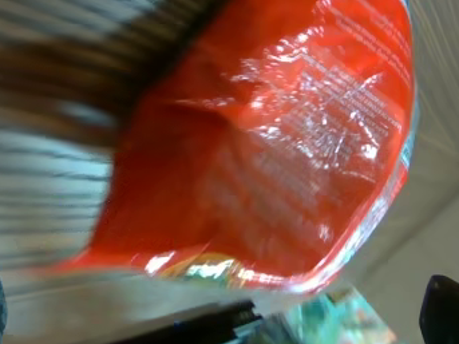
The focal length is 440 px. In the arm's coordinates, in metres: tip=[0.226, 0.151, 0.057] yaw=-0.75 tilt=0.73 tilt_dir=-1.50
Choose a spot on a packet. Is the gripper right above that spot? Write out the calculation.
Packet: at (284, 123)
Going straight down, the gripper lands at: (145, 189)
Error right in the image ~ 0.041 m
Error up in the image ~ 0.004 m
Image right, in the arm's axes = (cos(yaw), sin(yaw)) = (cos(-0.75), sin(-0.75)) = (0.732, -0.682)
Image up, in the arm's axes = (-sin(yaw), cos(yaw)) = (0.682, 0.732)
Move = error right * image right + error up * image up = 0.041 * (0.732, -0.682) + 0.004 * (0.682, 0.732) = (0.033, -0.025) m
New position = tip + move = (0.226, 0.151) + (0.033, -0.025) = (0.259, 0.126) m
Distance to move = sqrt(0.033**2 + (-0.025)**2) = 0.041 m
Lined up (within 0.02 m)? 0.041 >= 0.02, so no
